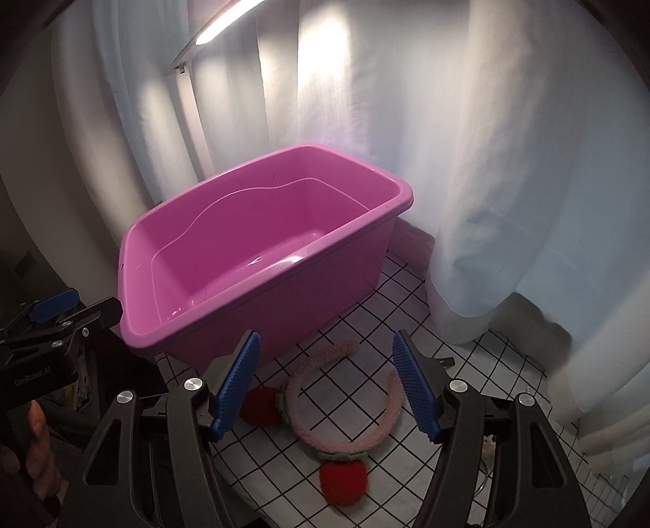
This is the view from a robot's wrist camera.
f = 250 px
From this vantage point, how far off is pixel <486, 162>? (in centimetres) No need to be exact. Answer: ~17 cm
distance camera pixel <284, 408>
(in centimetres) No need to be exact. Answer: ~27 cm
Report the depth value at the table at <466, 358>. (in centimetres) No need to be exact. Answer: ~32 cm
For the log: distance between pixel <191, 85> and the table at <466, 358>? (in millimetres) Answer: ~669 mm
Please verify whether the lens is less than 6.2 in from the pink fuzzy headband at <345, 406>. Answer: Nope
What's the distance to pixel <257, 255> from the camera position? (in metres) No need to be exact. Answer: ~0.47 m
